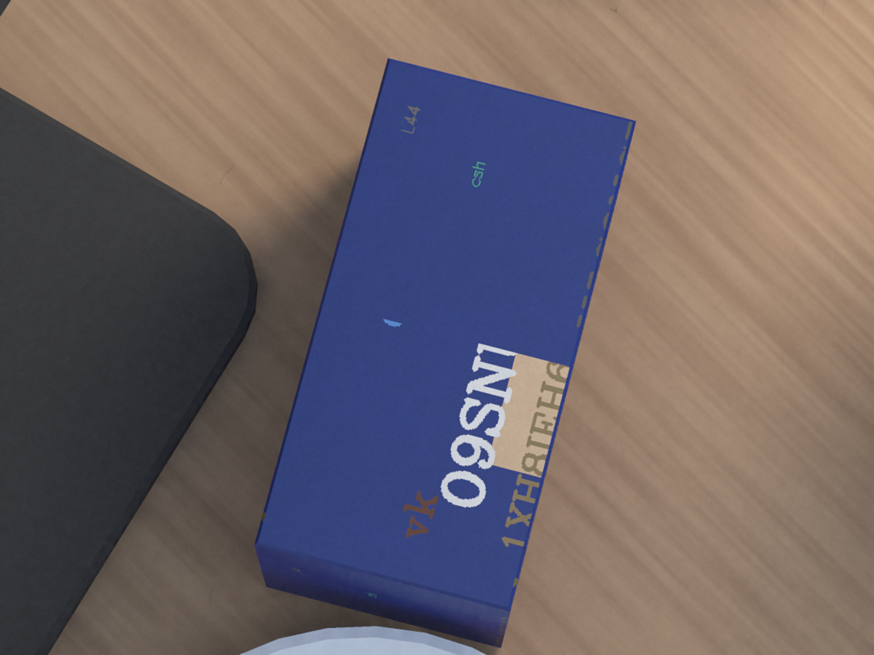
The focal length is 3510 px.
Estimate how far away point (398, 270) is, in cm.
91.3
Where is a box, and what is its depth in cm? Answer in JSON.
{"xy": [442, 352], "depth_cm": 90.9}
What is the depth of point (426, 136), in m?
0.921
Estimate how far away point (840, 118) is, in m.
1.007
